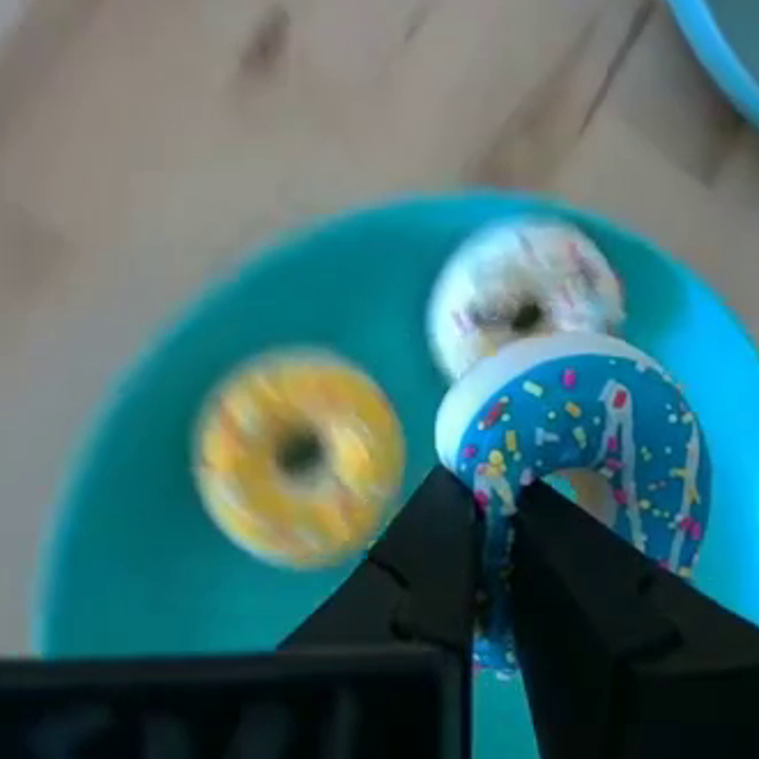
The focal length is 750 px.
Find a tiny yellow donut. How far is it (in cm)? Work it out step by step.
Pixel: (297, 424)
Edges: (246, 550), (346, 364)
Size in pixels = √((346 - 246)² + (550 - 364)²) = 211 px
True size ≈ 5.6 cm
Distance from the camera = focal length · true size / size in pixels = 750 · 5.6 / 211 = 19.9 cm
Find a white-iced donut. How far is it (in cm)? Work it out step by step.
Pixel: (527, 281)
Edges: (429, 314), (606, 262)
Size in pixels = √((606 - 429)² + (314 - 262)²) = 184 px
True size ≈ 5.0 cm
Distance from the camera = focal length · true size / size in pixels = 750 · 5.0 / 184 = 20.4 cm
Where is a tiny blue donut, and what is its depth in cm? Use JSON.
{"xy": [569, 410], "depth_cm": 10.3}
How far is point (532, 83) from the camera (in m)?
0.242
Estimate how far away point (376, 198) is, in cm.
22.8
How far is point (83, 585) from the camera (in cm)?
18.1
